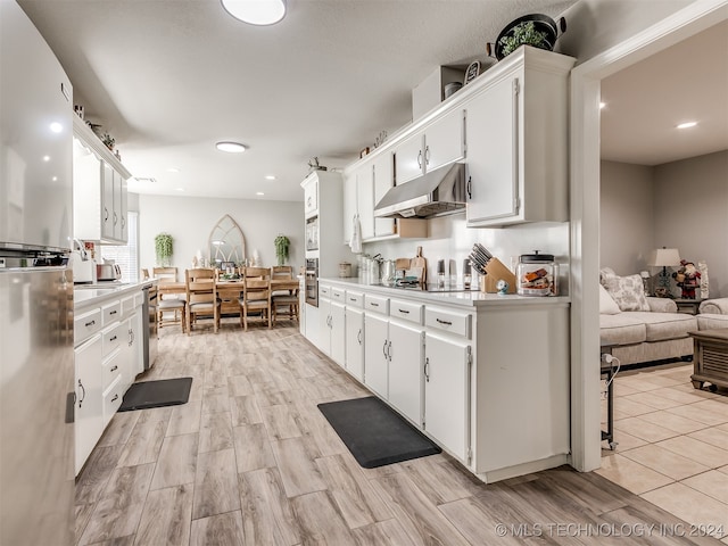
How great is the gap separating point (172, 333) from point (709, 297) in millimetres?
7679

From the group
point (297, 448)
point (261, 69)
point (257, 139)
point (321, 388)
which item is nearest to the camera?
point (297, 448)

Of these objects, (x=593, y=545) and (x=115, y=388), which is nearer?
(x=593, y=545)

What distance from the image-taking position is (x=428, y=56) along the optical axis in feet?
8.90

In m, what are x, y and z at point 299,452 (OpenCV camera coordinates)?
(-0.37, 1.04, 2.30)

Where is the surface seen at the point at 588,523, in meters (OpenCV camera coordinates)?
(0.95, 1.06, 1.66)

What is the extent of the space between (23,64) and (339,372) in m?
3.44

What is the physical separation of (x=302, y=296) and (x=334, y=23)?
3884 mm

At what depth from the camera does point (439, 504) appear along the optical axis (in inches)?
70.9

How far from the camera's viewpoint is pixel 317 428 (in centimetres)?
263

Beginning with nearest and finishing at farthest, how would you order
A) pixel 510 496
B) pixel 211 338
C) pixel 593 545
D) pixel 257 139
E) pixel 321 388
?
pixel 593 545 < pixel 510 496 < pixel 321 388 < pixel 257 139 < pixel 211 338

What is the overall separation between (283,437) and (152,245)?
6664 mm

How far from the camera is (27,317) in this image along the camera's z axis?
0.91 metres

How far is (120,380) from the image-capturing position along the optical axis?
2818 millimetres

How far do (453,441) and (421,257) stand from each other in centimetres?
190

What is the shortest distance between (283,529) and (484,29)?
113 inches

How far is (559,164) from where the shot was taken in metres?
2.11

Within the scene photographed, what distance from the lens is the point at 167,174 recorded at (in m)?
6.05

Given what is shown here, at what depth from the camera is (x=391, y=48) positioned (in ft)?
8.55

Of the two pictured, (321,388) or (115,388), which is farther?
(321,388)

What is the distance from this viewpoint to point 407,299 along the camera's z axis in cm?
255

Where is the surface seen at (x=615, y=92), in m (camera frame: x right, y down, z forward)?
(2.20, -1.58, 3.45)

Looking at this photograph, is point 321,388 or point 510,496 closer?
point 510,496
